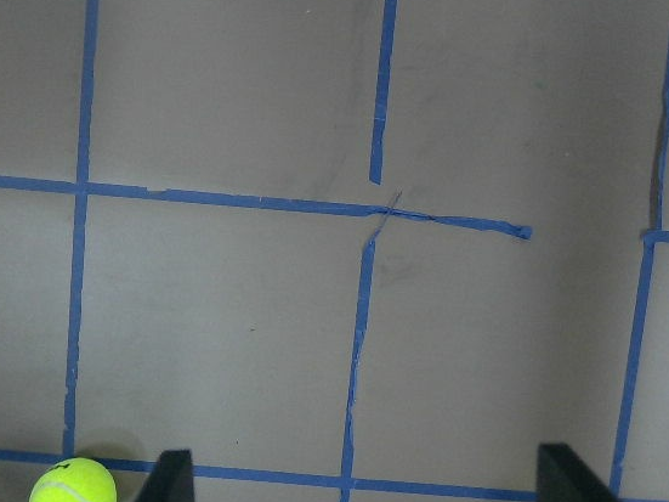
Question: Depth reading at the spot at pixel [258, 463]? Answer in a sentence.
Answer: The depth is 0.484 metres.

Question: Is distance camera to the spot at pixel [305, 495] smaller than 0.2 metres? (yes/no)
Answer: no

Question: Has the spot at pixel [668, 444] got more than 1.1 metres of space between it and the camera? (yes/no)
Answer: no

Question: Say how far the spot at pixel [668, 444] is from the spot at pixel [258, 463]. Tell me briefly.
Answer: ~0.357 metres

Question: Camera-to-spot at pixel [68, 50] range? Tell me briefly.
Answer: 0.455 metres.

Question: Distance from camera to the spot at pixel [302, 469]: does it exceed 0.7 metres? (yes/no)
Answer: no

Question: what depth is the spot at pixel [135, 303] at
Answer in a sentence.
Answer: It's roughly 0.471 metres from the lens.

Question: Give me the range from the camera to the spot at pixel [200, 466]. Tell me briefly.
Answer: Maybe 0.483 metres.

